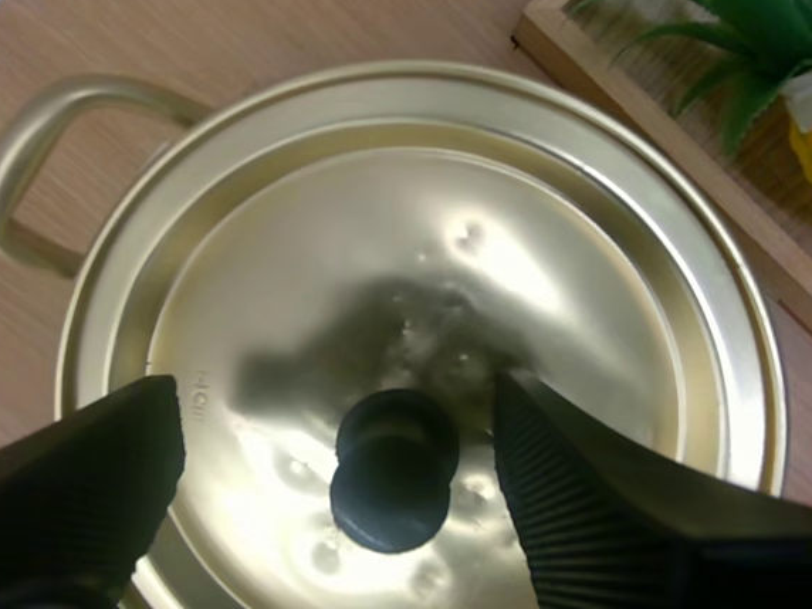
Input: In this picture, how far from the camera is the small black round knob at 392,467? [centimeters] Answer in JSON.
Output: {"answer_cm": 10.3}
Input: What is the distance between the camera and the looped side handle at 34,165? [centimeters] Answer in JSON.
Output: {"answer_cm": 11.2}
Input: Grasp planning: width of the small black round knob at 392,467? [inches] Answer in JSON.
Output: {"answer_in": 0.9}
